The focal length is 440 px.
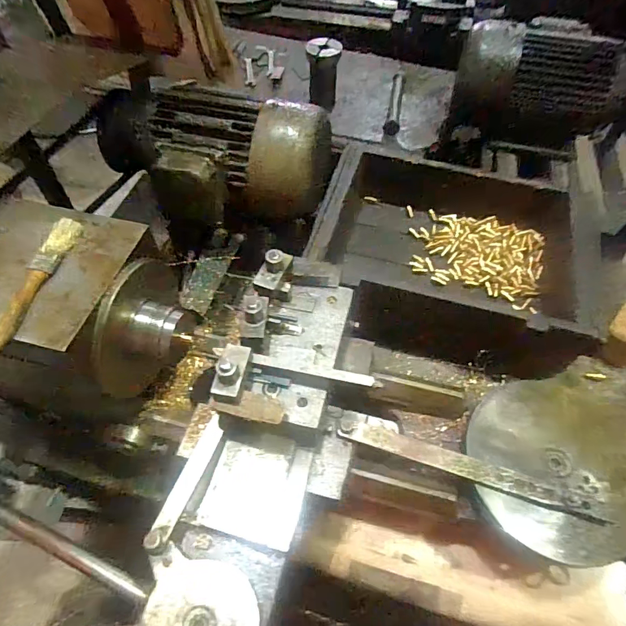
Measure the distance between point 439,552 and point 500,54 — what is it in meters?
0.768

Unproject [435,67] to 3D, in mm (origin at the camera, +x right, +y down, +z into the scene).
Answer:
(276, -555, 993)

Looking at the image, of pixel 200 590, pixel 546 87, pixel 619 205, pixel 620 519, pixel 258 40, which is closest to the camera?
pixel 200 590

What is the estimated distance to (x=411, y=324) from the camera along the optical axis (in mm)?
724

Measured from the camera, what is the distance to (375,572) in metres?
0.527

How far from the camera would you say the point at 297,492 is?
449 millimetres

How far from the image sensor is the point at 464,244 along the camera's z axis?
0.772 metres

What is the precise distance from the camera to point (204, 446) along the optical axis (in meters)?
0.443

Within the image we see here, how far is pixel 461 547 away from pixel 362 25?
1185mm

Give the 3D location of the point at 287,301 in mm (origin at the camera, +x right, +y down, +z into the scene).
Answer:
(-30, -13, 518)

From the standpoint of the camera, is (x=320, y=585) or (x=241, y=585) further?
(x=320, y=585)

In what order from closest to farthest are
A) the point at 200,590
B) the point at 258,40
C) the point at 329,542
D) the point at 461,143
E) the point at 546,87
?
the point at 200,590 → the point at 329,542 → the point at 546,87 → the point at 461,143 → the point at 258,40

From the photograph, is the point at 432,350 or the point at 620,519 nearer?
the point at 620,519

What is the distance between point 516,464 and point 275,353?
28.0cm

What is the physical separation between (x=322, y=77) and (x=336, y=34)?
1.456 ft

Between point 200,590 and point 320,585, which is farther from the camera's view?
point 320,585

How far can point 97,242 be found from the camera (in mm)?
433

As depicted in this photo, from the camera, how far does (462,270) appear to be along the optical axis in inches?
29.81

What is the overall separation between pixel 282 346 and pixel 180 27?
1.877 feet

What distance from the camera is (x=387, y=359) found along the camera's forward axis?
71.2 cm

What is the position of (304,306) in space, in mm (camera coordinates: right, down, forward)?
(-10, -8, 516)

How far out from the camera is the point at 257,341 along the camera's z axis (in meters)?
0.446

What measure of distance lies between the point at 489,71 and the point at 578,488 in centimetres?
67.3
